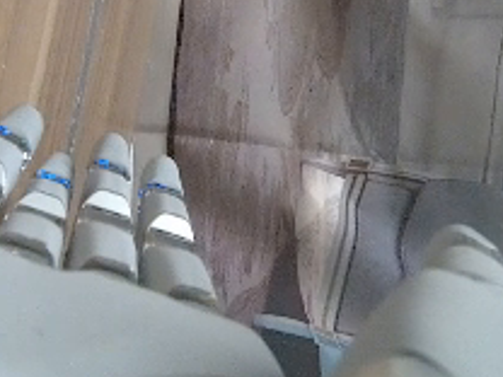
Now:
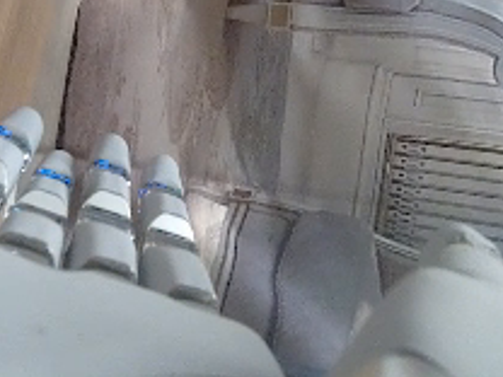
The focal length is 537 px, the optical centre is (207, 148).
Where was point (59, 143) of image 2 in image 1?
[168, 122]
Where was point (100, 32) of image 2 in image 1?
[206, 8]
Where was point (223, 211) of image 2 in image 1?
[340, 182]
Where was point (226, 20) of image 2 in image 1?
out of view
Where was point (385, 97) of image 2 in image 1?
out of view
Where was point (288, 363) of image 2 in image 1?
hidden
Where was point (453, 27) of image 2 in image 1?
out of view
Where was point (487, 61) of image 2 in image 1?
out of view
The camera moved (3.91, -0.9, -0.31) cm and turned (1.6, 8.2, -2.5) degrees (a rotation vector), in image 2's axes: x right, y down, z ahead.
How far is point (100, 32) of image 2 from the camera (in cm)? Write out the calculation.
In image 1: (206, 8)
Lens distortion: small, but non-square pixels can throw off triangulation
Depth ≈ 59.9 cm
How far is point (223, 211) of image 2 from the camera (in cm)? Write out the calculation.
In image 1: (340, 182)
Lens distortion: small, but non-square pixels can throw off triangulation
Depth ≈ 58.0 cm
